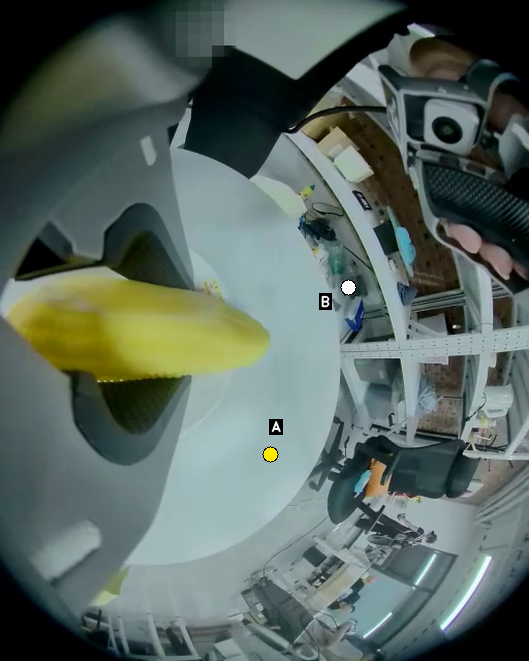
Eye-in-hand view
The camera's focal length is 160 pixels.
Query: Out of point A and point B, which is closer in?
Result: point A
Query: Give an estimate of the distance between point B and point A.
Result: 117.8 cm
